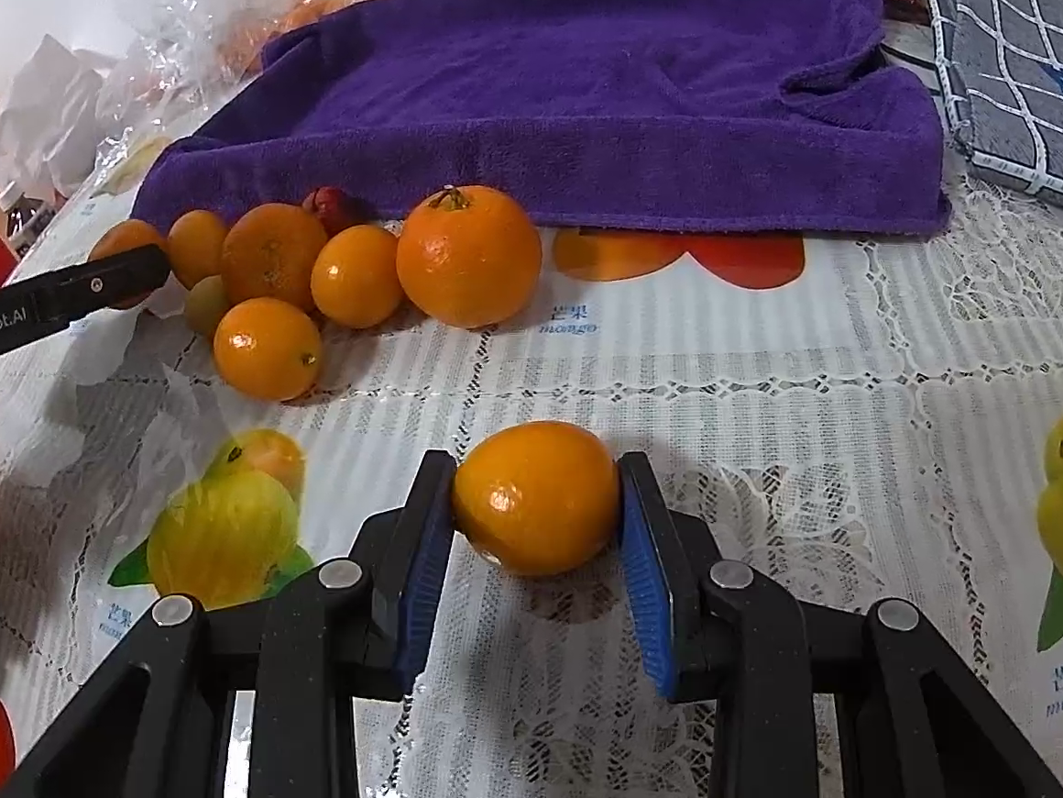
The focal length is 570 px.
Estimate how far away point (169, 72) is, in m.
0.358
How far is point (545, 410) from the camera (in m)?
0.148
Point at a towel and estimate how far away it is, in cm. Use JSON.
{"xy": [699, 99], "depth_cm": 22.1}
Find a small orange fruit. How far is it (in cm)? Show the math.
Position in the image: (470, 252)
Opposite edges: (400, 233), (537, 278)
Apparent span = sqrt((537 - 400)^2 + (278 - 233)^2) = 144 px
Actual span ≈ 4.2 cm
Depth = focal length * actual span / apparent span = 570 * 4.2 / 144 = 16.6 cm
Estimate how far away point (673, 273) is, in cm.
17.1
